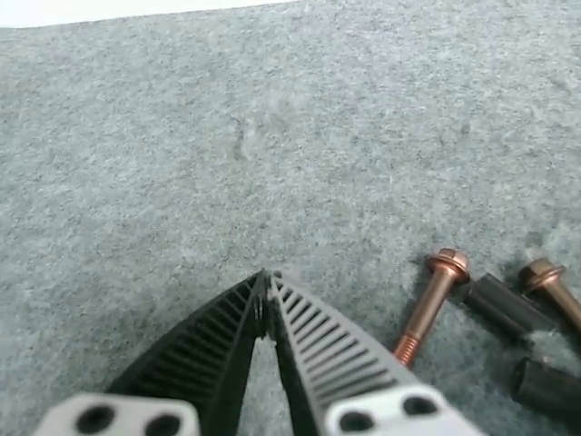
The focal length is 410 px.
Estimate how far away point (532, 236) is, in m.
0.205
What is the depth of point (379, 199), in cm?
23.2
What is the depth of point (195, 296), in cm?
21.0
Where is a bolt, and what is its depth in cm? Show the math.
Position in the image: (448, 265)
Edges: (398, 341), (460, 252)
Size in the image = √((460 - 398)² + (341 - 252)²) = 108 px
Real size ≈ 5.0 cm
Distance from the camera = focal length × real size / size in the image = 410 × 5.0 / 108 = 19.0 cm
